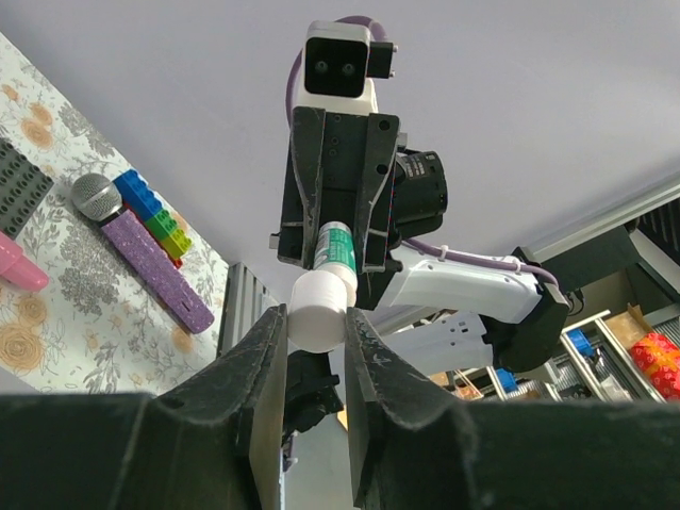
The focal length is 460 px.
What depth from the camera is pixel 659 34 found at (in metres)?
0.69

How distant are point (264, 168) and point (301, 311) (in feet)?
2.10

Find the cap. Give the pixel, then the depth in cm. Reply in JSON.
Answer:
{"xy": [319, 314], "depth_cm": 14.3}

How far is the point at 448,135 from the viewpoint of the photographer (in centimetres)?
75.0

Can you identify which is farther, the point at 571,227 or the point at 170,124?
the point at 571,227

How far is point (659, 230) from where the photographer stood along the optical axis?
14.287 feet

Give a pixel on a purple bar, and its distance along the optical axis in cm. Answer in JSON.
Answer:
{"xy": [158, 270], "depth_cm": 56.3}

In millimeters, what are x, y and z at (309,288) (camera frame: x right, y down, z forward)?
(-10, 11, 152)

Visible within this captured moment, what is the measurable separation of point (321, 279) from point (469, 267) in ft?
1.17

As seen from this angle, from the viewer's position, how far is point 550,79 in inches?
28.14

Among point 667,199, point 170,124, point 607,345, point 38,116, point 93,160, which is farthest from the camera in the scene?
point 607,345

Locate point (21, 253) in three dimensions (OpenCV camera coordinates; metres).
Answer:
(-0.285, -0.001, 0.395)

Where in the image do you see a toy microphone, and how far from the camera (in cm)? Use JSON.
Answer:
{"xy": [95, 195], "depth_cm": 51.0}

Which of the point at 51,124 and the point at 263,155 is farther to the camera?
the point at 263,155

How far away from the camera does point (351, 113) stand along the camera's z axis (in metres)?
0.32

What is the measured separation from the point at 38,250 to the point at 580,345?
4.66 m

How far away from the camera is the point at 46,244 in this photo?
1.509ft

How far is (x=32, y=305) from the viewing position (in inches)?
16.12

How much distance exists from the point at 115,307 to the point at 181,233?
0.14 meters

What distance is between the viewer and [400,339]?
1.919 ft
